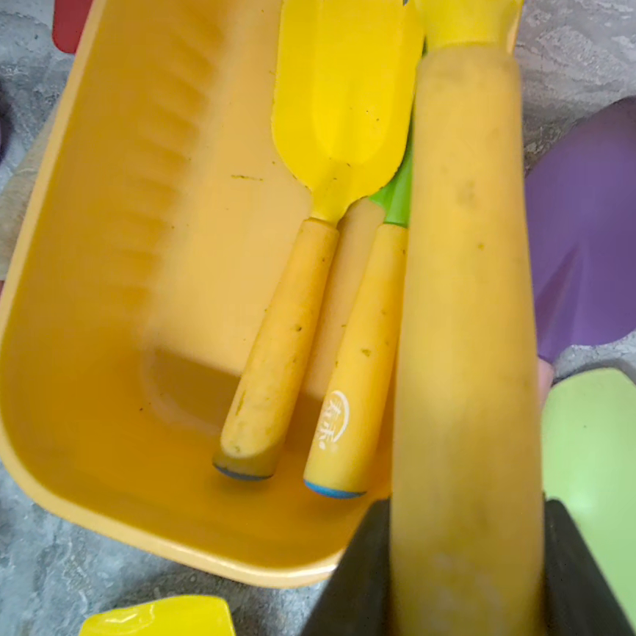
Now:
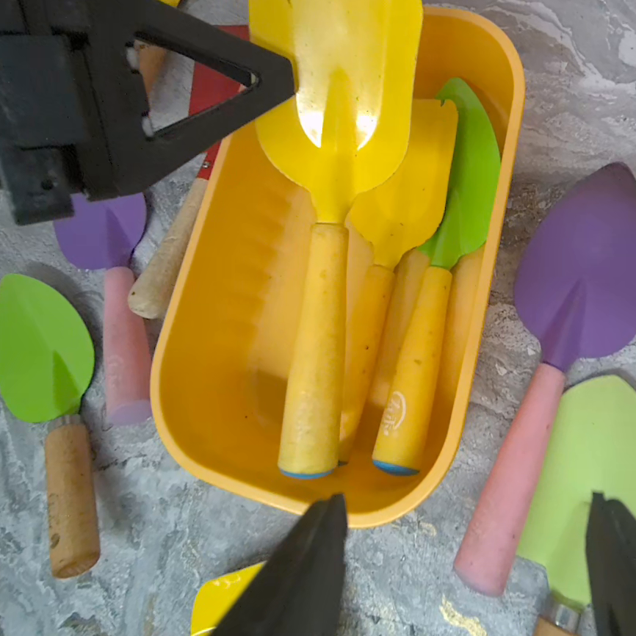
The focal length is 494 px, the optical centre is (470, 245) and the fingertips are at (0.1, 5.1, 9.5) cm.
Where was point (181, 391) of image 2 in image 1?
[30, 386]
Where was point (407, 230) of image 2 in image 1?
[355, 174]
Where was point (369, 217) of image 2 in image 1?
[304, 154]
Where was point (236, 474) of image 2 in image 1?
[109, 505]
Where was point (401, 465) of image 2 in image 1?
[341, 488]
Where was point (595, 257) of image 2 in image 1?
[599, 219]
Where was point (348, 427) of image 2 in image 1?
[273, 432]
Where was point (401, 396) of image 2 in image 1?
[343, 398]
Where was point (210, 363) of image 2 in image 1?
[80, 343]
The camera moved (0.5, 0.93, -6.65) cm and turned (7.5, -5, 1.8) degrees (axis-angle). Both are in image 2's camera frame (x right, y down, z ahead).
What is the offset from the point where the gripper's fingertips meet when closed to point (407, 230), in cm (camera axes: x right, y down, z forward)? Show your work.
Match in image 1: (355, 174)
Lens distortion: small, but non-square pixels can throw off triangulation
Depth by eye ≈ 30.0 cm
Right of the camera = (x − centre x) × depth ÷ focal length = (407 − 470) × 30.0 ÷ 494 = -3.8 cm
Down from the camera = (y − centre y) × depth ÷ focal length = (230 − 245) × 30.0 ÷ 494 = -0.9 cm
From the fingertips = (right, down, depth) − fingertips = (-3.8, -0.9, 30.0) − (0.1, 5.1, 9.5) = (-3.9, -6.0, 20.5) cm
Would closing now pinch that exact spot? no
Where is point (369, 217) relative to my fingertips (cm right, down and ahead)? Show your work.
Match in image 1: (304, 154)
Lens distortion: small
Corrected for the turn = (304, 154) rotated by (-7.5, 5, -1.8) degrees = (351, 225)
Parallax in x = 351 − 369 = -18 px
Pixels from centre = 351 − 470 = -119 px
Depth = (focal length × move right − pixels from centre × move ahead) ÷ parallax = (494 × 0.5 − (-119) × (-6.65)) ÷ (-18) = (247 − 791.35) ÷ (-18) = -544.35 ÷ (-18) = 30.2 cm
Right of the camera = (x − centre x) × depth ÷ focal length = (369 − 470) × 30.2 ÷ 494 = -6.2 cm
Down from the camera = (y − centre y) × depth ÷ focal length = (217 − 245) × 30.2 ÷ 494 = -1.7 cm
From the fingertips = (right, down, depth) − fingertips = (-6.2, -1.7, 30.2) − (0.1, 5.1, 9.5) = (-6.3, -6.8, 20.7) cm
Would closing now pinch that exact spot? no
